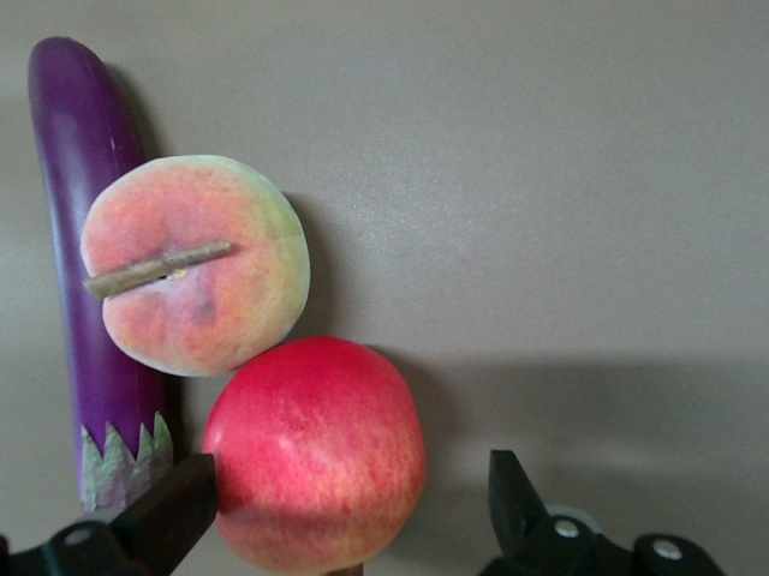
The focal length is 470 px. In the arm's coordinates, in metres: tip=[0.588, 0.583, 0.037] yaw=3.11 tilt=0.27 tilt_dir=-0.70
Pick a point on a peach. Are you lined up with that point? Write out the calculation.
Peach: at (198, 221)
Going straight down, the gripper lands at: (356, 458)
Error right in the picture ≈ -0.044 m
Error up in the picture ≈ 0.082 m
Picture right, in the arm's axes = (cos(yaw), sin(yaw)) = (cos(3.11), sin(3.11)) = (-1.000, 0.032)
Picture up, in the arm's axes = (-sin(yaw), cos(yaw)) = (-0.032, -1.000)
Move = error right · picture right + error up · picture up = -0.044 · (-1.000, 0.032) + 0.082 · (-0.032, -1.000) = (0.041, -0.083) m
New position = tip + move = (0.588, 0.583) + (0.041, -0.083) = (0.629, 0.500) m
Length of the move = √(0.041² + (-0.083)²) = 0.093 m
Lined up (within 0.02 m)? 0.093 ≥ 0.02, so no
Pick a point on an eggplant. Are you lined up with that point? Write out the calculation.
Eggplant: at (87, 135)
Going straight down, the gripper lands at: (356, 458)
Error right in the picture ≈ -0.114 m
Error up in the picture ≈ 0.126 m
Picture right, in the arm's axes = (cos(yaw), sin(yaw)) = (cos(3.11), sin(3.11)) = (-1.000, 0.032)
Picture up, in the arm's axes = (-sin(yaw), cos(yaw)) = (-0.032, -1.000)
Move = error right · picture right + error up · picture up = -0.114 · (-1.000, 0.032) + 0.126 · (-0.032, -1.000) = (0.110, -0.130) m
New position = tip + move = (0.588, 0.583) + (0.110, -0.130) = (0.698, 0.453) m
Length of the move = √(0.110² + (-0.130)²) = 0.170 m
Lined up (within 0.02 m)? 0.170 ≥ 0.02, so no
